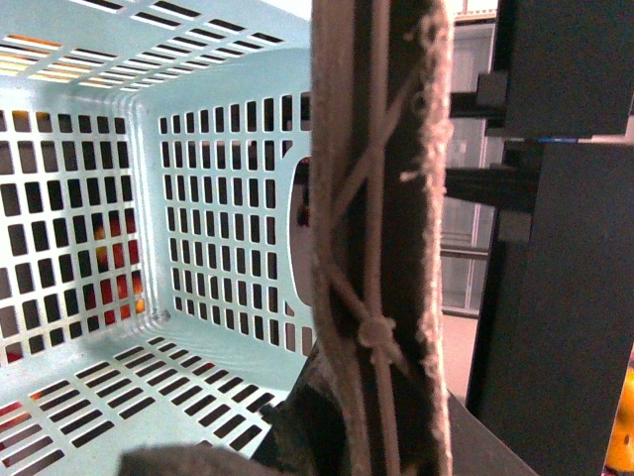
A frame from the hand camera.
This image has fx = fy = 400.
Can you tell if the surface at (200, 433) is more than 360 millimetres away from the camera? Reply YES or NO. NO
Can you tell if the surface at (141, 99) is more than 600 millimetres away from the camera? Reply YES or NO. NO
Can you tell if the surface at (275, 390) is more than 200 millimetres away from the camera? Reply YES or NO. YES
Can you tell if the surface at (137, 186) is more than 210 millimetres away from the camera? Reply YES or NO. YES
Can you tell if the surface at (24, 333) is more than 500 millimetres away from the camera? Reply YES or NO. NO
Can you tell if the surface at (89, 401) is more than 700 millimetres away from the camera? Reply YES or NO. NO
